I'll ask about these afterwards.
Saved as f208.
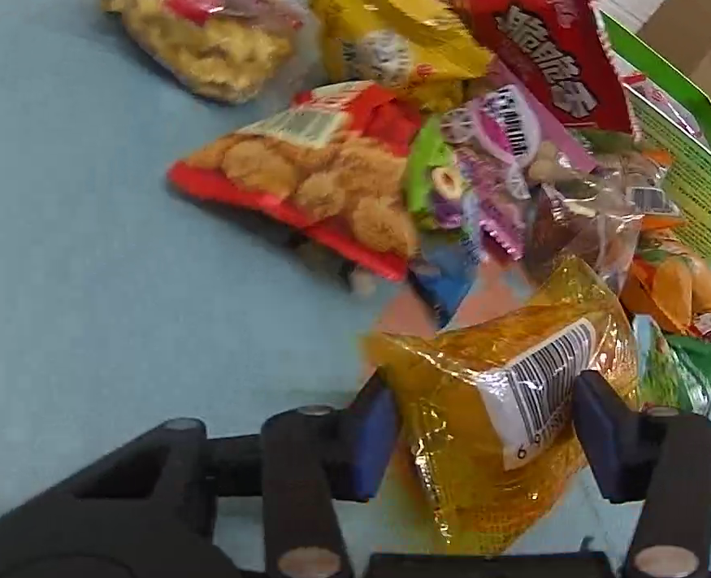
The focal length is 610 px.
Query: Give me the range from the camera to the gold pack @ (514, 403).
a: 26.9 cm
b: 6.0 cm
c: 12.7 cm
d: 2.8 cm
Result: c: 12.7 cm
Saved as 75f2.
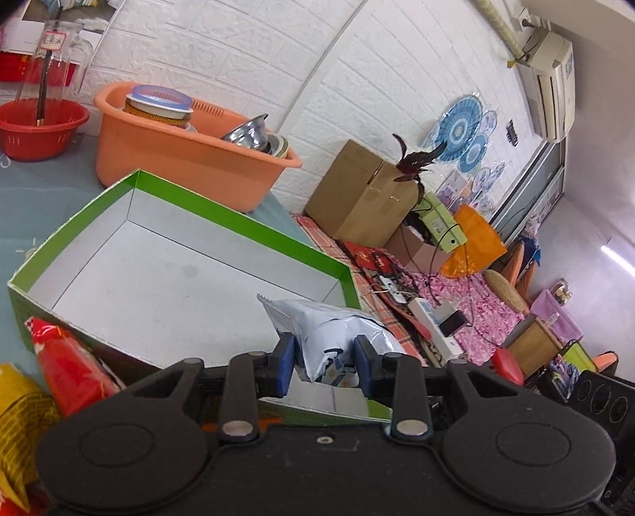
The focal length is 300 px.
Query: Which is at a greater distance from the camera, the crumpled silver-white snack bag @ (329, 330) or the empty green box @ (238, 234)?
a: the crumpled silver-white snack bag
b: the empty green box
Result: b: the empty green box
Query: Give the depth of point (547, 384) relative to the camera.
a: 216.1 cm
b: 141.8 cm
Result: b: 141.8 cm
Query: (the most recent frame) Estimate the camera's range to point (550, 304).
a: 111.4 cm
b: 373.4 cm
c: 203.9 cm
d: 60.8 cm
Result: c: 203.9 cm
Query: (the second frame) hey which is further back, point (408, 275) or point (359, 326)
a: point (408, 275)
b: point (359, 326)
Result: a: point (408, 275)
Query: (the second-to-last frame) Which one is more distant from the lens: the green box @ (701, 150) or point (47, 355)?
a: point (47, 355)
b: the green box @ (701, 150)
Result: b: the green box @ (701, 150)
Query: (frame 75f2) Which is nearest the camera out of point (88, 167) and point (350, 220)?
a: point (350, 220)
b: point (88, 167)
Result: b: point (88, 167)
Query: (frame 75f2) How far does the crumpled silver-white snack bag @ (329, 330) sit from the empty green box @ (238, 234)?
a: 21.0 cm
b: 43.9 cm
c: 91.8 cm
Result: a: 21.0 cm
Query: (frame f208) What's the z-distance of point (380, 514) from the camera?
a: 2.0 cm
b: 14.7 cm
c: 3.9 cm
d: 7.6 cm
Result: b: 14.7 cm
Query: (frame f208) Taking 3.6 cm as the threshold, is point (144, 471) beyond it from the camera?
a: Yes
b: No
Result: a: Yes
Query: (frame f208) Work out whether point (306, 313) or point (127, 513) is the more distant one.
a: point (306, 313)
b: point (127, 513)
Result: a: point (306, 313)
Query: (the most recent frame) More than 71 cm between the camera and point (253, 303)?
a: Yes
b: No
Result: b: No
